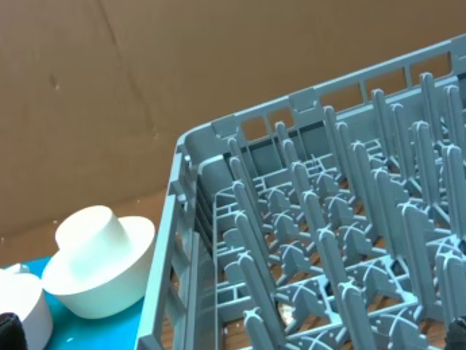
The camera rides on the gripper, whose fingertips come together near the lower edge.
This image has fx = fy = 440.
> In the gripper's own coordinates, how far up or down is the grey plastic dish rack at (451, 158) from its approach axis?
4.7 centimetres down
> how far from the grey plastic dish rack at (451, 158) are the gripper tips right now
27.6 centimetres
